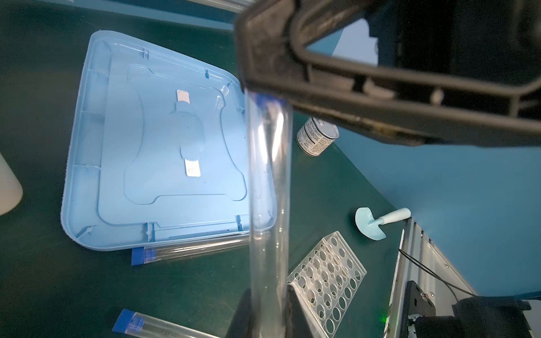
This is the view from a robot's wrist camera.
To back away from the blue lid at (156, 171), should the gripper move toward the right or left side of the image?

right

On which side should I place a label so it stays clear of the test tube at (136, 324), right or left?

right

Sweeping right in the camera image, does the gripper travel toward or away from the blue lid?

away from

